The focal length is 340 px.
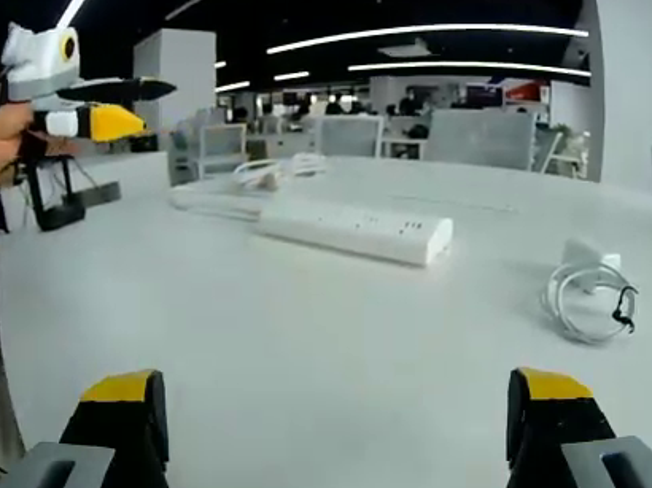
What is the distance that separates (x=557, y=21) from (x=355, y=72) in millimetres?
2980

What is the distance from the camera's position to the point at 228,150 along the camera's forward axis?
9.907 ft

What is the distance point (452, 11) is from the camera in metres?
3.216

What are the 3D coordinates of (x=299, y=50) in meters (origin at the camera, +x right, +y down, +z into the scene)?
(-0.416, -2.889, 4.412)

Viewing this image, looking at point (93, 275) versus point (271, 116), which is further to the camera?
point (271, 116)

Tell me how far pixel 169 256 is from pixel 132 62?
560.4 cm

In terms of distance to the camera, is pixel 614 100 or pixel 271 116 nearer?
pixel 614 100

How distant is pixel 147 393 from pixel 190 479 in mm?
51

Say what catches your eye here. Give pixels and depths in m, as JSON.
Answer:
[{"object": "charger", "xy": [581, 256], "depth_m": 0.220}]

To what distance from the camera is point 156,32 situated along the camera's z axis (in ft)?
11.900

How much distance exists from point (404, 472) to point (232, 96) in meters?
5.415

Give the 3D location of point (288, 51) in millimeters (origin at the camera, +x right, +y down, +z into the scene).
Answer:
(-588, -2891, 4453)

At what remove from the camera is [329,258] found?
12.26 inches

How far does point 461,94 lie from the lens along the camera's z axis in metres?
4.102

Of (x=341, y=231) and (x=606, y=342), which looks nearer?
(x=606, y=342)

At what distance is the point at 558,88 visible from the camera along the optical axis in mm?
3543

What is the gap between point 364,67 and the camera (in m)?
4.381

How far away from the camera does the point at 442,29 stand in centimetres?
360.0
